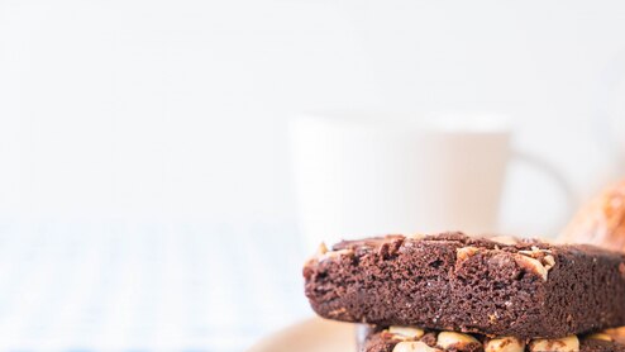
How far from the camera would you say the top brownie @ (477,284) is? Tell me briefly. Roughly 424 mm.
How far does the white ceramic mug extend at its longest? Tell me briefly. Roughly 94 mm at its longest.
